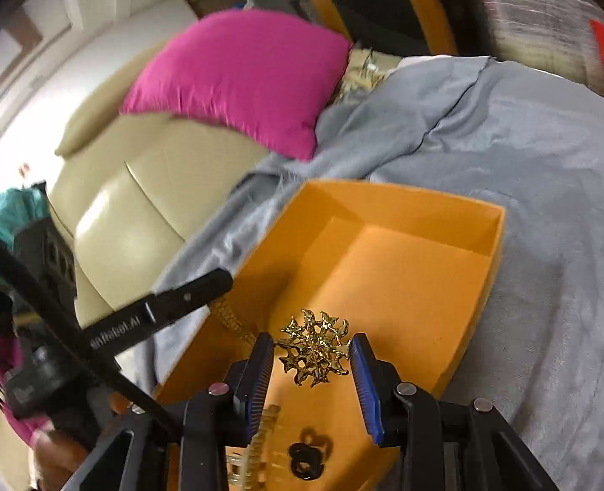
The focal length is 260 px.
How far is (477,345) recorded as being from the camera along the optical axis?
0.477ft

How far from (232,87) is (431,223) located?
343 mm

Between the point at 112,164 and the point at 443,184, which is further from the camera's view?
the point at 112,164

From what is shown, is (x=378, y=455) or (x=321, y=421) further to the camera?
(x=321, y=421)

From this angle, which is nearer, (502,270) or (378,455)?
(378,455)

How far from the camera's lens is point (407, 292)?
7.73 inches

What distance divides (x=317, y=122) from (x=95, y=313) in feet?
2.106

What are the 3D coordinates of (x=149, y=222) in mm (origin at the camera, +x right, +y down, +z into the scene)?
(-268, -46, 403)

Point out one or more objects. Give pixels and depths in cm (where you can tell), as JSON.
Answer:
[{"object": "box", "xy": [411, 269], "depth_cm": 20.8}, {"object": "comb", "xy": [257, 452], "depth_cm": 15.0}, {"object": "gold band", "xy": [230, 318]}, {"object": "blanket", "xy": [537, 184]}, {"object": "pillow", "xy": [240, 78], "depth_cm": 34.2}]

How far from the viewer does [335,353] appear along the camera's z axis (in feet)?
0.364

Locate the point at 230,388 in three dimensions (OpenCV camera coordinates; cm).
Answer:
(-2.4, 4.7, 7.4)

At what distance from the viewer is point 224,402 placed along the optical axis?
2.69 inches

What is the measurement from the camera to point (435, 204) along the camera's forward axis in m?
0.176

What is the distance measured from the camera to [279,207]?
1.171 feet

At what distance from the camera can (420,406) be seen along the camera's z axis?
0.061m

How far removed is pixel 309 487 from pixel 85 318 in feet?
2.046

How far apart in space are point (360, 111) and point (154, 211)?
387mm

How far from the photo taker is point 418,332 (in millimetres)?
171
